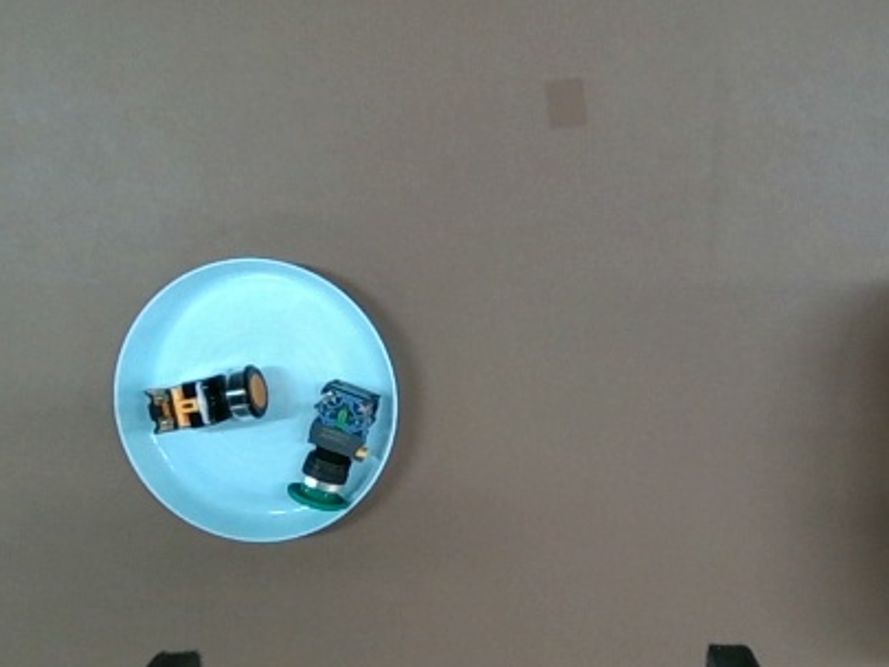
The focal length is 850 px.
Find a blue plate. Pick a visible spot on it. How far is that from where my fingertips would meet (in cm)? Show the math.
Where the fingertips would meet: at (460, 664), depth ≈ 16.4 cm
Blue plate: at (227, 317), depth ≈ 55.9 cm
Ahead = object depth − fingertip depth = 55.9 − 16.4 = 39.5 cm
Right of the fingertips ≈ -17.8 cm
Down from the fingertips ≈ -7.9 cm
Total distance = √(ahead² + right² + down²) = √(39.5² + (-17.8)² + (-7.9)²) = 44.0 cm
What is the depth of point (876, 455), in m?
0.551
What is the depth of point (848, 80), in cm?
52.9
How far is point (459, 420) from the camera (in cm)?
56.2
